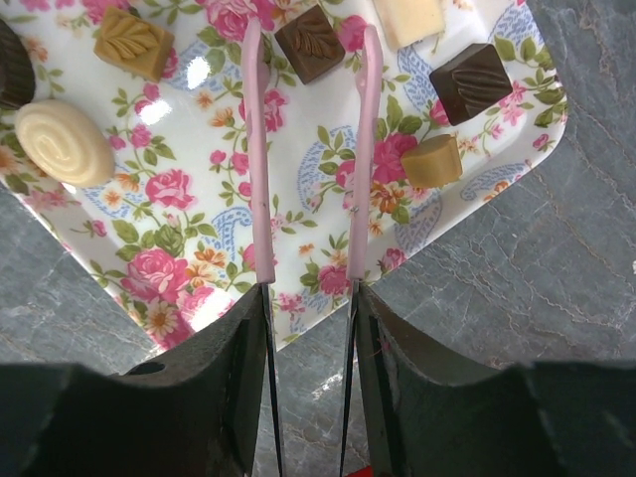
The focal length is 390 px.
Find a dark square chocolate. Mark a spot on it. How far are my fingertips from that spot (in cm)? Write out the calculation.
Where the fingertips would meet: at (311, 293), depth ≈ 14.9 cm
Dark square chocolate: at (309, 44), depth ≈ 15.3 cm
Ahead = object depth − fingertip depth = 15.3 − 14.9 = 0.4 cm
Right of the fingertips ≈ -0.1 cm
Down from the fingertips ≈ -9.8 cm
Distance = √(ahead² + right² + down²) = √(0.4² + (-0.1)² + (-9.8)²) = 9.8 cm
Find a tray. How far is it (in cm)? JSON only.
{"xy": [179, 249], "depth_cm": 17.6}
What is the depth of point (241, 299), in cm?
12.7
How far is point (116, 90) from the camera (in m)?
0.16
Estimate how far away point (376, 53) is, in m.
0.16
